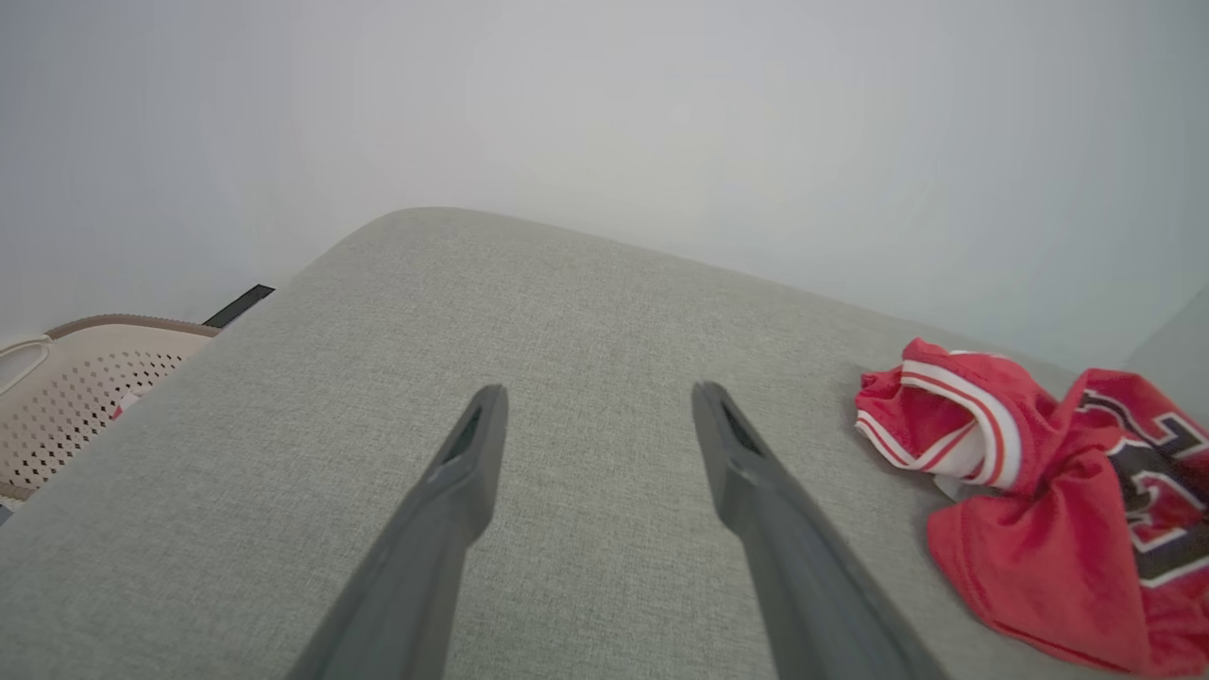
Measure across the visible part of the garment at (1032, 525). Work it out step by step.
Actual span ≈ 12.4 cm
Edges: (1015, 636), (1053, 398)
Span in the image = √((1053 - 1015)² + (636 - 398)²) = 241 px
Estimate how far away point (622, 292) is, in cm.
38.7
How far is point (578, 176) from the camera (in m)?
0.58
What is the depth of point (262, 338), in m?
0.29
